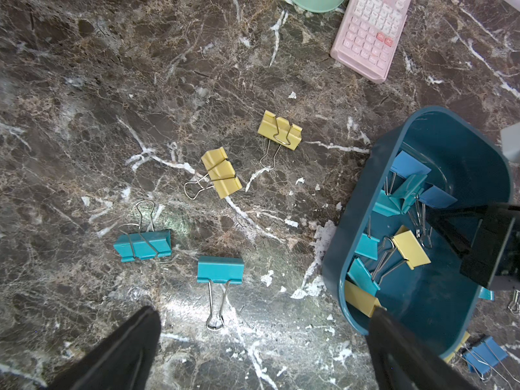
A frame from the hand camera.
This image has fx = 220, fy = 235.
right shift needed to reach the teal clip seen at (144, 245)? No.
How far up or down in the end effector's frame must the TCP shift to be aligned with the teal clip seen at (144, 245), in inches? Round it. 2 down
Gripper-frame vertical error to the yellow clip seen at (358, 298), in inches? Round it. 5 down
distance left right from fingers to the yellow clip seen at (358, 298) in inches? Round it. 4 to the right
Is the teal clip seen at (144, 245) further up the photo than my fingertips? Yes.
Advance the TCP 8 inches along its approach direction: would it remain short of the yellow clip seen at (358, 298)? No.
